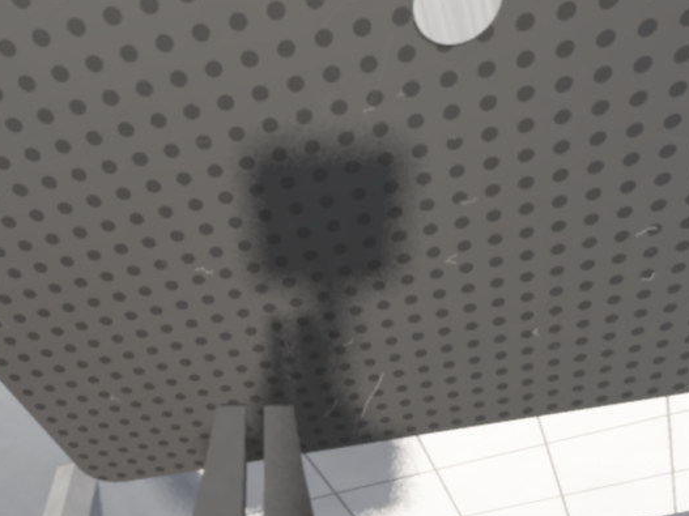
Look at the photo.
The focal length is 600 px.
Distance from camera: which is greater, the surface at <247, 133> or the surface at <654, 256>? Looking at the surface at <247, 133> and the surface at <654, 256>, the one further back is the surface at <654, 256>.
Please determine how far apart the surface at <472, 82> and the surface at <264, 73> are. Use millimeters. The direct distance between the surface at <472, 82> and the surface at <264, 73> works out to 59mm.
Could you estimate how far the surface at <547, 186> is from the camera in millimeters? The distance from the camera to the surface at <547, 186> is 201mm.
